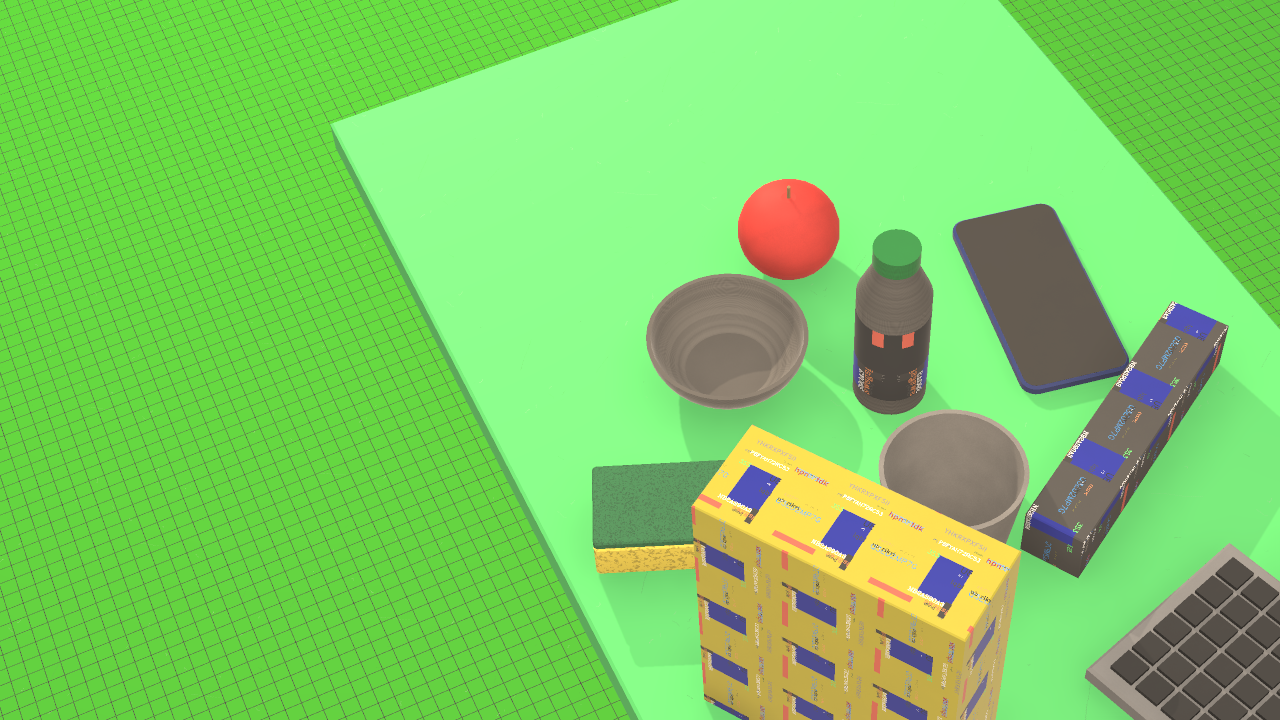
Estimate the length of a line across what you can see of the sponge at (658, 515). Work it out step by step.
Real span ≈ 6.7 cm
Edge pixels: (656, 463), (662, 569)
Span in pixels = √((662 - 656)² + (569 - 463)²) = 106 px
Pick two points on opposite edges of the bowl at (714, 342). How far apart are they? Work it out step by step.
Real span ≈ 10.6 cm
Edge pixels: (646, 342), (807, 342)
Span in pixels = 807 - 646 = 161 px
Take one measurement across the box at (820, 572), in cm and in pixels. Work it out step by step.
Real span ≈ 17.8 cm
Edge pixels: (696, 572), (1017, 572)
Span in pixels = 1017 - 696 = 321 px
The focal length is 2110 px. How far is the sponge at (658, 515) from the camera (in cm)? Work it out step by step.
Depth = focal length × real span / span in pixels = 2110 × 6.7 / 106 = 133.4 cm
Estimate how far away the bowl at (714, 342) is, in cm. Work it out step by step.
Depth = focal length × real span / span in pixels = 2110 × 10.6 / 161 = 138.9 cm
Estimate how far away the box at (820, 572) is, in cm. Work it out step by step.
Depth = focal length × real span / span in pixels = 2110 × 17.8 / 321 = 117.0 cm
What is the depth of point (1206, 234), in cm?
248.2
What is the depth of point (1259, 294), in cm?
242.2
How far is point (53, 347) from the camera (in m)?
2.476
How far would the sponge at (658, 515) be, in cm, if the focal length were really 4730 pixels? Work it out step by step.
Depth = focal length × real span / span in pixels = 4730 × 6.7 / 106 = 299.0 cm
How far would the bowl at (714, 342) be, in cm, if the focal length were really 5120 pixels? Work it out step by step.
Depth = focal length × real span / span in pixels = 5120 × 10.6 / 161 = 337.1 cm
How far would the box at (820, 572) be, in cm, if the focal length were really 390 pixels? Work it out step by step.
Depth = focal length × real span / span in pixels = 390 × 17.8 / 321 = 21.6 cm
